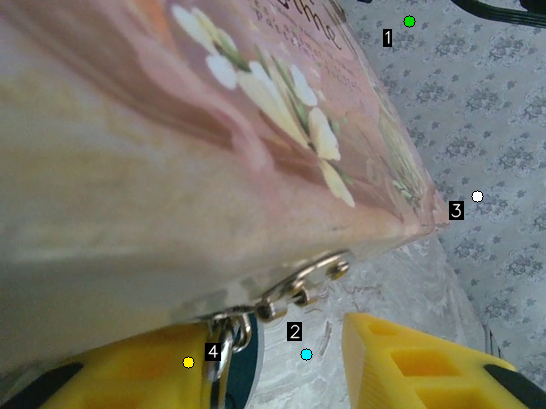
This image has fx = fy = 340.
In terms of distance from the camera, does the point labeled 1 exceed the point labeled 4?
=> Yes.
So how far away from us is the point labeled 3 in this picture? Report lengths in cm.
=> Approx. 59.4 centimeters.
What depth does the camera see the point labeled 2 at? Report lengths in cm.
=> Approx. 16.6 centimeters.
